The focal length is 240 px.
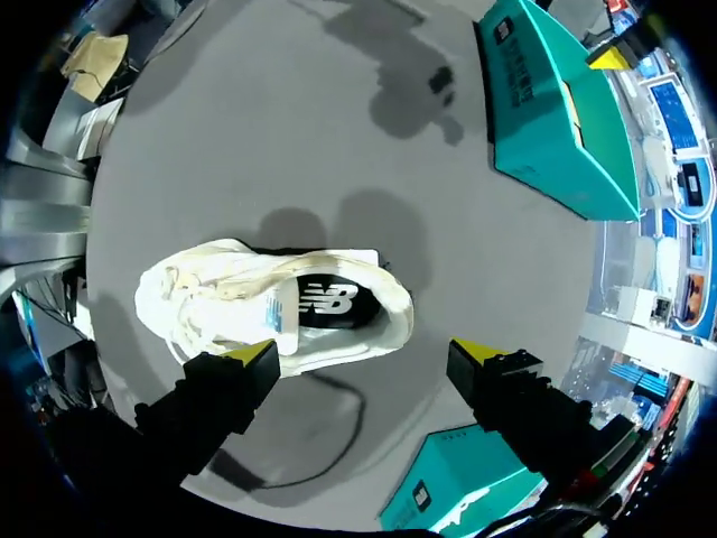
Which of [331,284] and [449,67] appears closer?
[331,284]

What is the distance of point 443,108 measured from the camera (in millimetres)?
260

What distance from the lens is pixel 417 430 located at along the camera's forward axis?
0.952 ft

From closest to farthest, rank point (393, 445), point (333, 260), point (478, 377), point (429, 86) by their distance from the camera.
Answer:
point (478, 377)
point (333, 260)
point (429, 86)
point (393, 445)

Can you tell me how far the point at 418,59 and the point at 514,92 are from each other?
145 mm

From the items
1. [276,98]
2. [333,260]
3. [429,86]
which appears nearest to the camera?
[333,260]

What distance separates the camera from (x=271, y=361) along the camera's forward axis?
0.097 m

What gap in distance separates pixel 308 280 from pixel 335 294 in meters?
0.027

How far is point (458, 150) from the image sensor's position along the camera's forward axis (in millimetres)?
267

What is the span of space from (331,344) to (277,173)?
0.602 ft

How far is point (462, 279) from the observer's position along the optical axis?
279 millimetres

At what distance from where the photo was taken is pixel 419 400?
28.4 centimetres

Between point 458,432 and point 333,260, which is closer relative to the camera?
point 333,260

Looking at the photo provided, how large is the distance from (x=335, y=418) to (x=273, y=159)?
0.332 metres

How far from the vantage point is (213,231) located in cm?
22.6

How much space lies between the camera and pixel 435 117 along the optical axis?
25.9 centimetres

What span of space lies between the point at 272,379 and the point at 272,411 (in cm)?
22.4

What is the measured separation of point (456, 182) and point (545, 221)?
0.609ft

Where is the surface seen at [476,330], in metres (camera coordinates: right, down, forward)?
(0.155, 0.098, 0.290)

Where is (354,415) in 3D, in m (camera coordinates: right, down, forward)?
(-0.012, 0.211, 0.270)

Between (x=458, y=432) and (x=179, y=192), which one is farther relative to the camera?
(x=458, y=432)

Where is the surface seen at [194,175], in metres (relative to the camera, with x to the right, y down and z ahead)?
(-0.200, -0.098, 0.216)

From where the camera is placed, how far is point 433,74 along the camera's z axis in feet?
0.836
